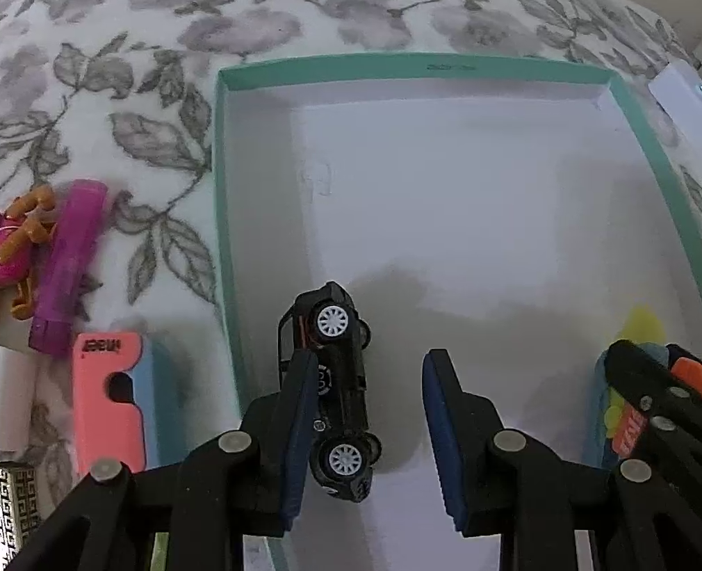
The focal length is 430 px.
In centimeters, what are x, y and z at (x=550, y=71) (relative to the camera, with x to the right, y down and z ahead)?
(11.3, -11.9, 20.1)

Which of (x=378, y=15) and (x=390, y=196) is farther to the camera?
(x=378, y=15)

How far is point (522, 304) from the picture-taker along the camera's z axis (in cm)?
17.7

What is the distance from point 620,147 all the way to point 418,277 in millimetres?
162

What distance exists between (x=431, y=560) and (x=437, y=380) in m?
0.10

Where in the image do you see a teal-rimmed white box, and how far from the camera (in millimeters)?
(424, 64), 183 millimeters

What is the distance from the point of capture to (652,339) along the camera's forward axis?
14.4 centimetres

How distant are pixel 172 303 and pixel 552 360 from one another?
0.16m

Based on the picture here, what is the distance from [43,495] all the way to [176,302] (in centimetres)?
11.0

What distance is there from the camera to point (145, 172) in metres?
0.18

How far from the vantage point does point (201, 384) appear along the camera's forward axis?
15.7 cm

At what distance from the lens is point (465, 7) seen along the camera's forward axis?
0.24 metres

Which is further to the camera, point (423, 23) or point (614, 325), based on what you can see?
point (423, 23)

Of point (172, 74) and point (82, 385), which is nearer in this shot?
point (82, 385)

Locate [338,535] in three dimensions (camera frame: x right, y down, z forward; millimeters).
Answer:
(-6, 95, 142)

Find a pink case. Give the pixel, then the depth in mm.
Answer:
(108, 407), 131 mm

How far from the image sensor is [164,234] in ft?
0.57

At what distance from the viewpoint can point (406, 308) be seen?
0.562ft

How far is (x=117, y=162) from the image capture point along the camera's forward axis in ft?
0.59

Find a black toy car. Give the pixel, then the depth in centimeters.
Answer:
[340,394], 12.6 centimeters

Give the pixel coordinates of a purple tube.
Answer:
(69, 262)
